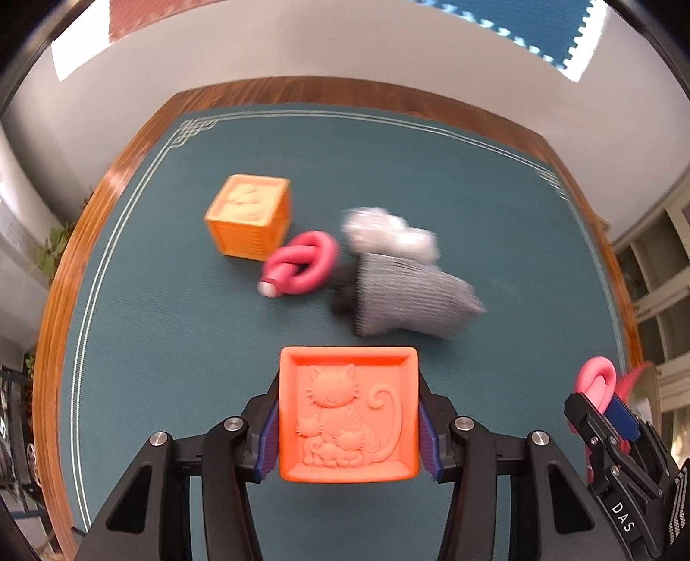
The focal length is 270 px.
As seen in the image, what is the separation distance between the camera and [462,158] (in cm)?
33.5

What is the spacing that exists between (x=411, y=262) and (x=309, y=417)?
0.451 ft

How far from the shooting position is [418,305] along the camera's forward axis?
0.591 feet

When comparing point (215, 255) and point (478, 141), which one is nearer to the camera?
point (215, 255)

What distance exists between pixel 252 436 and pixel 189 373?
0.493ft

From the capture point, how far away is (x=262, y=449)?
2.71 inches

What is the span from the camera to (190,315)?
0.201 metres

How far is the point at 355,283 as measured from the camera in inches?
7.33

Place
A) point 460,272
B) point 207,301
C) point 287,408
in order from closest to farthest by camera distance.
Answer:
1. point 287,408
2. point 207,301
3. point 460,272

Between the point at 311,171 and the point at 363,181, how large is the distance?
0.061m

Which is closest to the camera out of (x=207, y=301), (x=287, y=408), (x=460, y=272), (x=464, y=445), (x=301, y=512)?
(x=464, y=445)

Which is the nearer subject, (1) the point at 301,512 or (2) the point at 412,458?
(2) the point at 412,458

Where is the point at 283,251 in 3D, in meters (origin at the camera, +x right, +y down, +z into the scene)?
(-0.052, -0.040, 0.204)

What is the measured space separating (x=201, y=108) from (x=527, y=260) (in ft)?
1.932

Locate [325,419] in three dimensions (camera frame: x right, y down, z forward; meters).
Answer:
(-0.008, 0.043, 0.090)

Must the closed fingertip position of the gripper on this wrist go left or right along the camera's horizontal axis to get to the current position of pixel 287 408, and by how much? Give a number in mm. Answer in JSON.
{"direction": "left", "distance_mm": 22}

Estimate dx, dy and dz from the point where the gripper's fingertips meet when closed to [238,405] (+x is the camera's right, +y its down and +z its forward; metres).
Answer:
(-0.084, 0.044, 0.049)

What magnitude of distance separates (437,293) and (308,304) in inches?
4.06

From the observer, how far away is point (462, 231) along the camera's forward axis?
27.1 centimetres

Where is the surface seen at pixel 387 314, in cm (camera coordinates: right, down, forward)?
(2.7, 0.9, 18.5)

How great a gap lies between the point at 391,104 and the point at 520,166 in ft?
0.865

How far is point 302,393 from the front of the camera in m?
0.093

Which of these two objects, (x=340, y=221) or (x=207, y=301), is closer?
(x=207, y=301)

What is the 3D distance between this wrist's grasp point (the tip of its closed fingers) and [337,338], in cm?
7.9

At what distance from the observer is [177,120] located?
0.319 meters

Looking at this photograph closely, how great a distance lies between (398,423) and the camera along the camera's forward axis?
9.0 cm

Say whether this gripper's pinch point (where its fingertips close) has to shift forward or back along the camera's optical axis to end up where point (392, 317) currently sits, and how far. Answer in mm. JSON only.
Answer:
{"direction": "forward", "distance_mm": 56}
